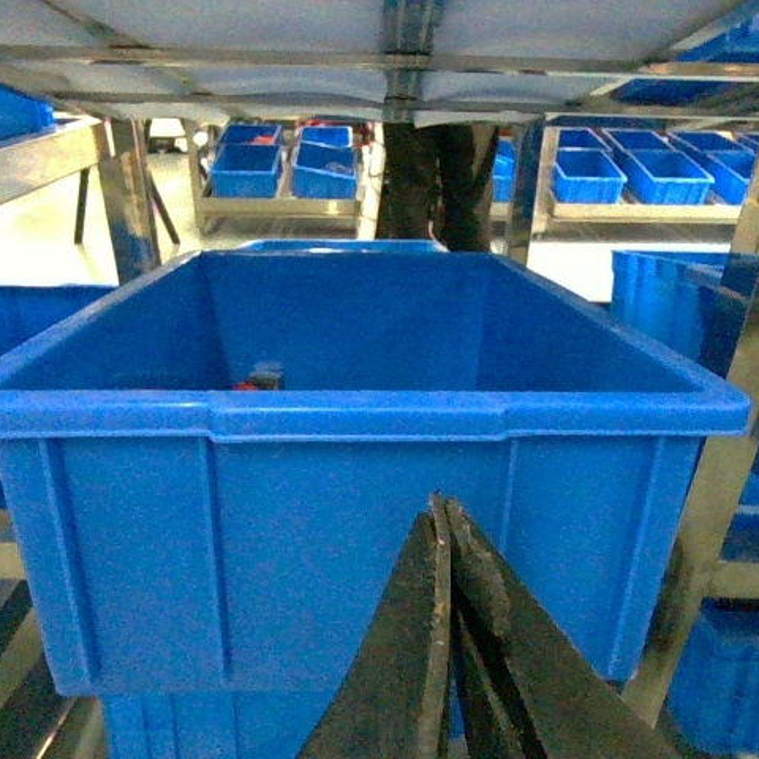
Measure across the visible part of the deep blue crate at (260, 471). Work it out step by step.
Real size: about 30.9 cm
Opposite edges: (1, 475), (691, 465)
Size in pixels = sqrt((691 - 1)^2 + (475 - 465)^2) = 690 px
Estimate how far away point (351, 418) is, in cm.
26.1
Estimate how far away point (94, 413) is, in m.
0.258
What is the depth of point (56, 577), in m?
0.293
